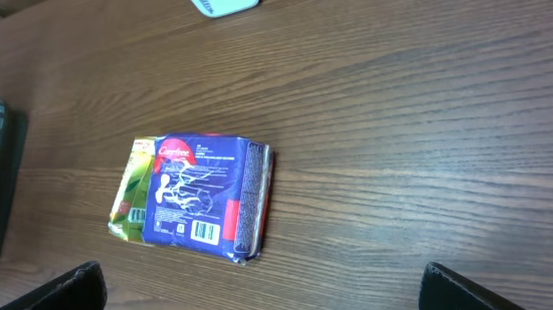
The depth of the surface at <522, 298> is 9.8 inches.
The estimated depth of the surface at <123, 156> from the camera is 18.7 inches.
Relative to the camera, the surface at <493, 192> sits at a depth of 10.7 inches.
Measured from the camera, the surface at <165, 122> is 17.8 inches away.
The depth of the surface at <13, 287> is 20.7 inches.
